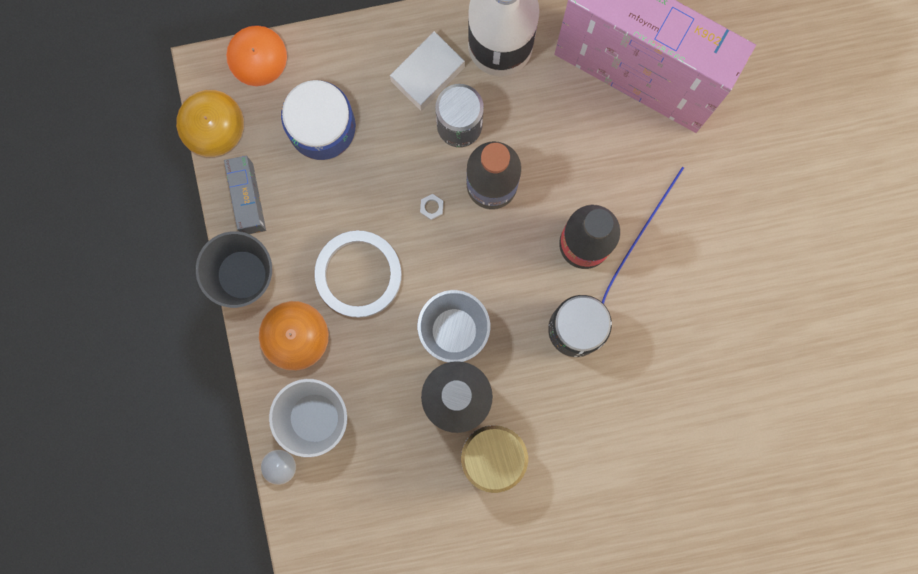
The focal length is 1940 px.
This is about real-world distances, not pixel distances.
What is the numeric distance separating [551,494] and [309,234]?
411 mm

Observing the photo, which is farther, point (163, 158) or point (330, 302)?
point (163, 158)

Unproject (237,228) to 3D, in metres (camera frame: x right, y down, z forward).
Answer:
(-0.250, -0.066, 2.190)

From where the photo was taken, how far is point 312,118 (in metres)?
2.163

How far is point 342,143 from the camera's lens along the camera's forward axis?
86.89 inches

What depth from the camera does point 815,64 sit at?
7.456 ft

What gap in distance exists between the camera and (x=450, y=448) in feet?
7.355

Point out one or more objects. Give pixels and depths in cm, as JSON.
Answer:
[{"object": "box", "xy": [427, 71], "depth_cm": 222.9}, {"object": "bottle", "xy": [457, 397], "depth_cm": 194.5}]

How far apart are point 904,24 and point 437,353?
26.59 inches

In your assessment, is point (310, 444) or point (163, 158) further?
point (163, 158)

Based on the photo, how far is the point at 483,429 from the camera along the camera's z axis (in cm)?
213.5

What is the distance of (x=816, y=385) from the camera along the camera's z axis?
7.370 feet

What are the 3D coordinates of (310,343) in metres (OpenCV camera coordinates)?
(-0.167, 0.063, 2.184)

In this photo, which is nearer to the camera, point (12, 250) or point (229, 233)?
point (229, 233)

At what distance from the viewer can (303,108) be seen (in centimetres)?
216.4

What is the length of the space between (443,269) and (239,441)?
2.582 ft

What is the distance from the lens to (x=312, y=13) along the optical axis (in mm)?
2978

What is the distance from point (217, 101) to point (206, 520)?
0.919 meters
